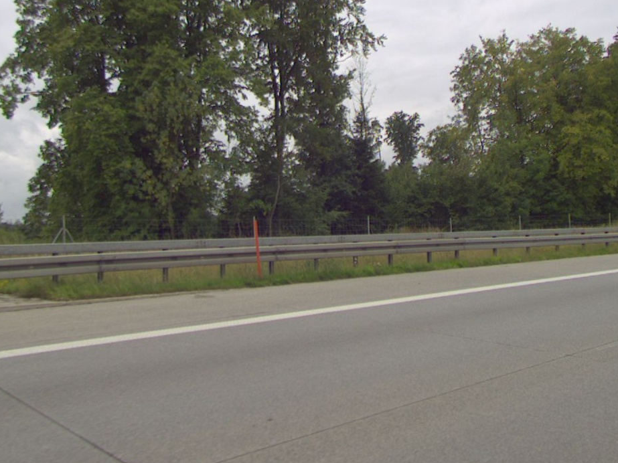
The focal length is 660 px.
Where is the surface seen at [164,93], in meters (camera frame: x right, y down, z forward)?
(-7.27, -6.67, 32.87)

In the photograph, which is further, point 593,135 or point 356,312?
point 593,135

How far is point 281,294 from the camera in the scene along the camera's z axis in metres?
11.3

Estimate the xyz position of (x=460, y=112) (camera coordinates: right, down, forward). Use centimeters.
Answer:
(1537, -1162, 6784)

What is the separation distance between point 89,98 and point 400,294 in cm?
2441

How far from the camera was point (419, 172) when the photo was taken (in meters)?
58.9

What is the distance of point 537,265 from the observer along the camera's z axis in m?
17.9

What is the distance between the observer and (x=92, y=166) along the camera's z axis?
108 feet

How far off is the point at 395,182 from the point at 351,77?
417 inches

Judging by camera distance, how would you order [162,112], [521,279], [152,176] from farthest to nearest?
[162,112], [152,176], [521,279]

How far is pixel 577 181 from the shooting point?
59.6 meters

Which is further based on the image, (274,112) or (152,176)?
(274,112)

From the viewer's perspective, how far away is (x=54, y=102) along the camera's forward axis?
36.6 m

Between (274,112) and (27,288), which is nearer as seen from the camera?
(27,288)

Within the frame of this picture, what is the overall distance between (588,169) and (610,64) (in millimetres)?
13392

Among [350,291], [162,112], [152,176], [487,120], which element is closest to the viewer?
[350,291]

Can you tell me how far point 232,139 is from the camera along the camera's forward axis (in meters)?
34.1

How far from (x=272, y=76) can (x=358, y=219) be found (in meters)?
15.3

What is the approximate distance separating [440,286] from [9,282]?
8.16 metres

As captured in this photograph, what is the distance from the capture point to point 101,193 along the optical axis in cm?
3720

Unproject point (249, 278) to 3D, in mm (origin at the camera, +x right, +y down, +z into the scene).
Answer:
(-1175, 879, 12986)

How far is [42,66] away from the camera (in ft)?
116

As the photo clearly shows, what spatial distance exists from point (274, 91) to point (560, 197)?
27486mm
